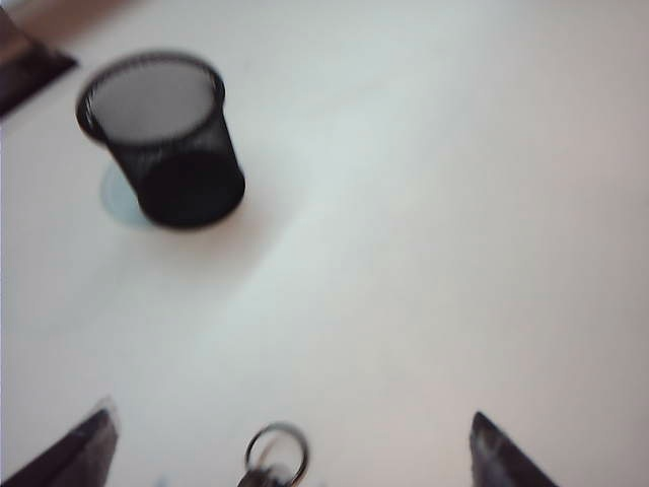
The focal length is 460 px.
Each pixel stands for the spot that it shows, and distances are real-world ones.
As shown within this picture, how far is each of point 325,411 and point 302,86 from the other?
12.29 inches

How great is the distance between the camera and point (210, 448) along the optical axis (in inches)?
10.78

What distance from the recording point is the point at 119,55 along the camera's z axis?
481 mm

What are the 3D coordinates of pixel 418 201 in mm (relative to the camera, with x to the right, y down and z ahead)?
(70, -36, 377)

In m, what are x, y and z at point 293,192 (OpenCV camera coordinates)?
(-0.033, -0.044, 0.381)

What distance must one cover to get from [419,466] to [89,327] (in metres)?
0.232

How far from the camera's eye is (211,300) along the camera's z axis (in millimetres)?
326

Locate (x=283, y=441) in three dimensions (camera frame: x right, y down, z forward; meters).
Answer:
(-0.030, 0.118, 0.276)

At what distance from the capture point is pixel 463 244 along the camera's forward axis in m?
0.354

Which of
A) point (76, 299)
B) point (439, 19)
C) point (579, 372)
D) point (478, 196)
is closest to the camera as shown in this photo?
point (579, 372)

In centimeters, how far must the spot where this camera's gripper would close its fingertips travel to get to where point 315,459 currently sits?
19.7

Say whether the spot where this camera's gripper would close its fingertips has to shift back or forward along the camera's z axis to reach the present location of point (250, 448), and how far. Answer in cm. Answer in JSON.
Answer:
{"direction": "forward", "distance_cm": 17.9}

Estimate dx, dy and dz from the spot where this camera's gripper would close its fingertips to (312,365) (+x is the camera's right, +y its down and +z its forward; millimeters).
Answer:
(-4, 41, 206)

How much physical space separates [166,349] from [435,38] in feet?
1.372

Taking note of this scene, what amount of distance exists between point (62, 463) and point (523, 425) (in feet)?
0.886

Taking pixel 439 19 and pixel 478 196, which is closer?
pixel 478 196

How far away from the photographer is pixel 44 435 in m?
0.277

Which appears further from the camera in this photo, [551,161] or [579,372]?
[551,161]

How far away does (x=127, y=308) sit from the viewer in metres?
0.323

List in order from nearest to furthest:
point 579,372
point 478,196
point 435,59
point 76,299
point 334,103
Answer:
point 579,372 → point 76,299 → point 478,196 → point 334,103 → point 435,59

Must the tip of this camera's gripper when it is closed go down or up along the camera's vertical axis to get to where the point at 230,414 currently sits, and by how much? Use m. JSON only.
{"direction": "down", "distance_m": 0.067}

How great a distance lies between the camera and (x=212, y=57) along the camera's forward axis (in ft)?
1.577

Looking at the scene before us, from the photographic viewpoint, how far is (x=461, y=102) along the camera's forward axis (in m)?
0.445

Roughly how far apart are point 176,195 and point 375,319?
0.173 metres

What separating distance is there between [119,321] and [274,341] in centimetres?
10.8

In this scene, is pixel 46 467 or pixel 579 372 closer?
pixel 46 467

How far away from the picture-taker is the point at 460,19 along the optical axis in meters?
0.523
